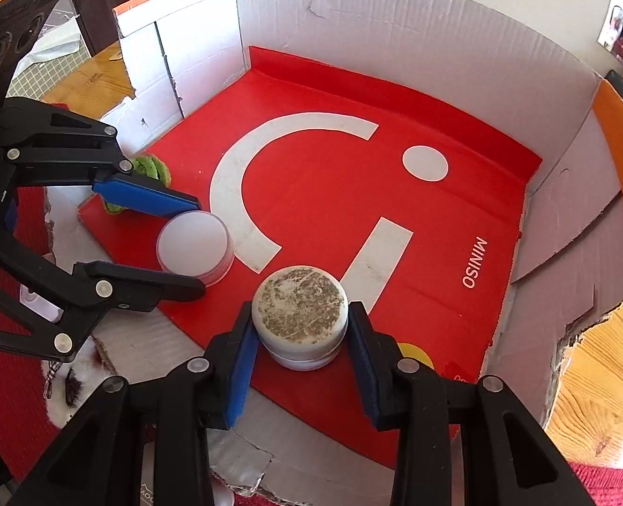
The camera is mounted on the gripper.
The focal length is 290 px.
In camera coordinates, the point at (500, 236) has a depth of 14.8 cm.
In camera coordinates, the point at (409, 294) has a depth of 13.4 cm.
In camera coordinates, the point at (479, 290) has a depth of 13.4 cm.
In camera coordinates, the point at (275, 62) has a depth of 20.5 cm.
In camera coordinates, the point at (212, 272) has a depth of 12.8 cm.
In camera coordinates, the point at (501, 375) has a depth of 10.2 cm.
